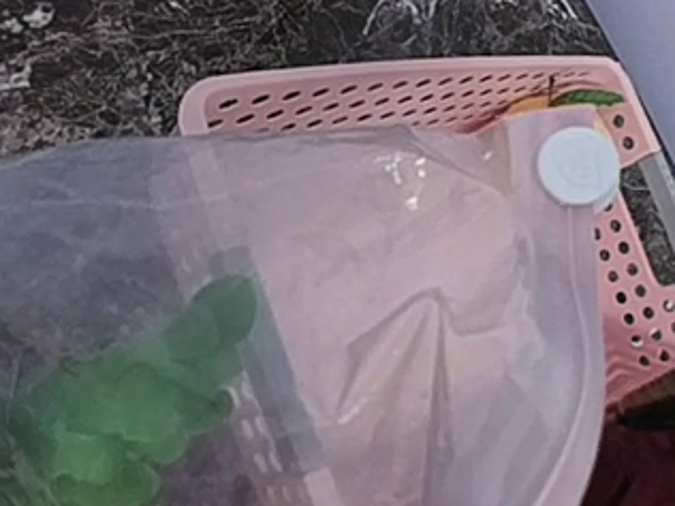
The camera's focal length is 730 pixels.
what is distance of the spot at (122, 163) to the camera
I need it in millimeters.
326 millimeters.
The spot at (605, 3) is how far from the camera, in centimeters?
It's 64.8 centimeters away.
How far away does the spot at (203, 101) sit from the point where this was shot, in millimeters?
The camera is 260 millimeters from the spot at (203, 101).
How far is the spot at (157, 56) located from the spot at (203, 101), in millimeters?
The distance is about 111 millimeters.
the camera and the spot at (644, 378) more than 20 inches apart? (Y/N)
N.
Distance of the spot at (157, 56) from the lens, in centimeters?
It's about 35.3 centimeters away.
